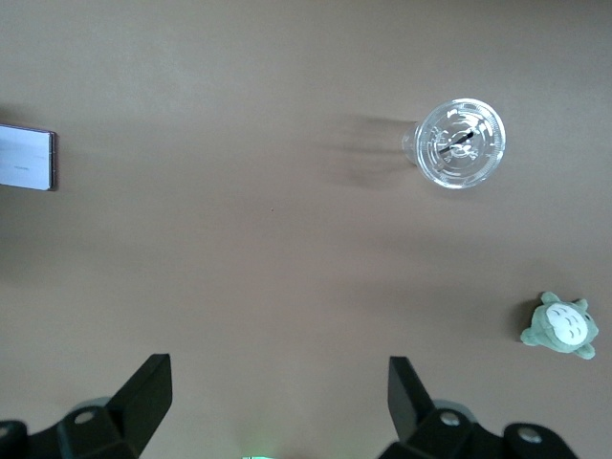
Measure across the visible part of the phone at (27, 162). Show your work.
Actual size ≈ 8.6 cm
Endpoints: (27, 187), (28, 128)
Apparent size = √((28 - 27)² + (187 - 128)²) = 59 px
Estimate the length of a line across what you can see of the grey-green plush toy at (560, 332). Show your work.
Actual size ≈ 7.6 cm
Endpoints: (556, 350), (567, 302)
Apparent size = √((567 - 556)² + (350 - 302)²) = 49 px
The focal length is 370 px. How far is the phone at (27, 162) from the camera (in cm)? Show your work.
Distance from the camera = focal length × actual size / apparent size = 370 × 8.6 / 59 = 53.9 cm
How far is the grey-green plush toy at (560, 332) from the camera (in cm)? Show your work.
Distance from the camera = focal length × actual size / apparent size = 370 × 7.6 / 49 = 57.4 cm
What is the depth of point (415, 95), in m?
0.53
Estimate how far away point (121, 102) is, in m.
0.53
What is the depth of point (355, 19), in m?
0.51
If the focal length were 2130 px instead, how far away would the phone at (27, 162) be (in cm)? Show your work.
Distance from the camera = focal length × actual size / apparent size = 2130 × 8.6 / 59 = 310.5 cm
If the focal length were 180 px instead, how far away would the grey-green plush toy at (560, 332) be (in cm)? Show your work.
Distance from the camera = focal length × actual size / apparent size = 180 × 7.6 / 49 = 27.9 cm
